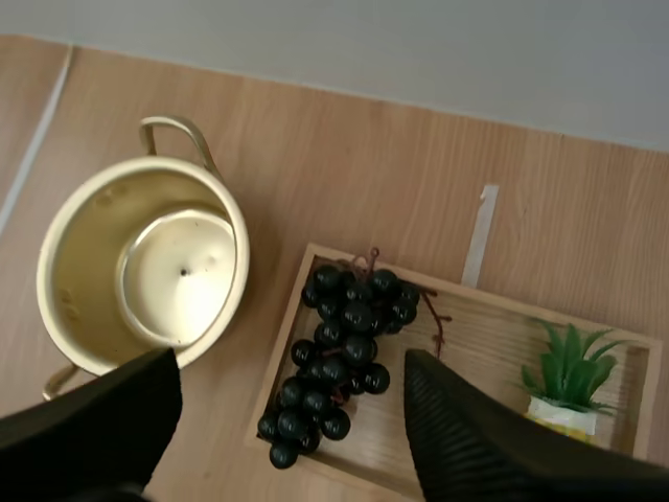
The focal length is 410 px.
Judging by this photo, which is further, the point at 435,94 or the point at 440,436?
the point at 435,94

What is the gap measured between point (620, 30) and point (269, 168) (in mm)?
273

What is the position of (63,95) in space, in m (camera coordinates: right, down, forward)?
(-0.293, -0.171, 0.429)

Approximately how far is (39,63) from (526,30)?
1.614ft

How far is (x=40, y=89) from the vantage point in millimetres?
435

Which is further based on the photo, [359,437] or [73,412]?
[359,437]

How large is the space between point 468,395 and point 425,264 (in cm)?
25.7

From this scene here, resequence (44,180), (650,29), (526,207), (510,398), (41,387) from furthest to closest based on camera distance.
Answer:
(44,180) > (41,387) > (526,207) > (510,398) > (650,29)

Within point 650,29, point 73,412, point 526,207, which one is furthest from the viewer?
point 526,207

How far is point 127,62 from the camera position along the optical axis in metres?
0.426

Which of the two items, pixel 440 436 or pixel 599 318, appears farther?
pixel 599 318

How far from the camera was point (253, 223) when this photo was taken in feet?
1.203

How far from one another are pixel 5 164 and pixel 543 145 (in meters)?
0.527

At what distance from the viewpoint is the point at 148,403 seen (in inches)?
3.85

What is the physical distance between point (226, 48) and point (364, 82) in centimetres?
13.0

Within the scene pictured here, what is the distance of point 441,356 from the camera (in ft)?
1.013

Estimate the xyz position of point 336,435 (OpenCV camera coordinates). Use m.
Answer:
(-0.001, 0.123, 0.275)

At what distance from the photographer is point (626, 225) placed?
315 millimetres

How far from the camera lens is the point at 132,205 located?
34.1 centimetres

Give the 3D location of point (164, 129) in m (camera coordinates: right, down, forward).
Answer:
(-0.172, -0.126, 0.401)

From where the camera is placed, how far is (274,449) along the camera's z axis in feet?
0.924

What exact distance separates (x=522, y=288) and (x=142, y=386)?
0.965ft

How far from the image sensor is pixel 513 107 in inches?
12.92
